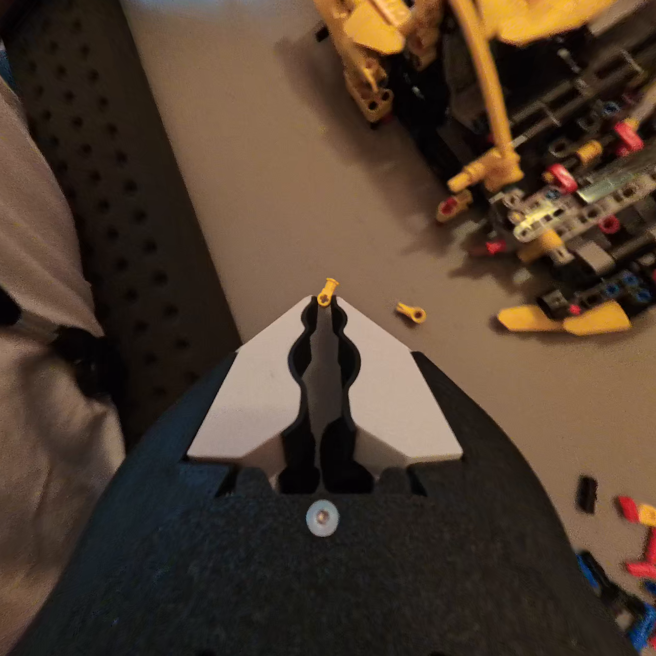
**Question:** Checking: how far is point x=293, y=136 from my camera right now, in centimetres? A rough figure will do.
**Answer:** 18

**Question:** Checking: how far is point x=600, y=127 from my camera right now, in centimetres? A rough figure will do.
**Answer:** 12

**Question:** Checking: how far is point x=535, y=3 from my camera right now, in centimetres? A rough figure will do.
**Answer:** 9

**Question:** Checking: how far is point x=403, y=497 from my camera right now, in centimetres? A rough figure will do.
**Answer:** 5

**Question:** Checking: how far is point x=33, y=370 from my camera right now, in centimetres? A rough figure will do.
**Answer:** 14

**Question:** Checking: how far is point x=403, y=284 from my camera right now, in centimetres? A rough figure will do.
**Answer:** 16

